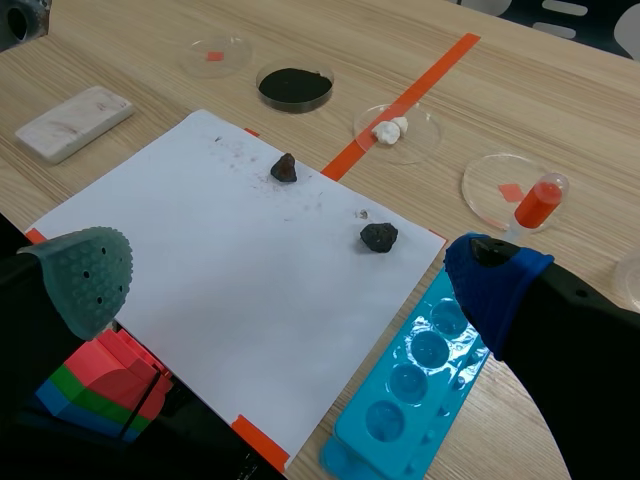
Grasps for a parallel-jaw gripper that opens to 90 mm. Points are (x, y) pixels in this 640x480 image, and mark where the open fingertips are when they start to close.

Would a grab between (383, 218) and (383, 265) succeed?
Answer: Yes

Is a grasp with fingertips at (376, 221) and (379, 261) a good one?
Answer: Yes

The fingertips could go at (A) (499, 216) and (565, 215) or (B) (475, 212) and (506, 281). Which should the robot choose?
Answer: A

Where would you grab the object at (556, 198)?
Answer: [[507, 199], [558, 228]]

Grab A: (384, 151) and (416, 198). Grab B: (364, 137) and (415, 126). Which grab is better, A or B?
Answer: B

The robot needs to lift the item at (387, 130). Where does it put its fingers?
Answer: [[370, 117], [410, 153]]

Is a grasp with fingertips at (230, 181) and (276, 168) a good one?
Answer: No

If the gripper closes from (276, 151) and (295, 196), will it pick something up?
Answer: Yes

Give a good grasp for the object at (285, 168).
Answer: [[275, 152], [297, 194]]

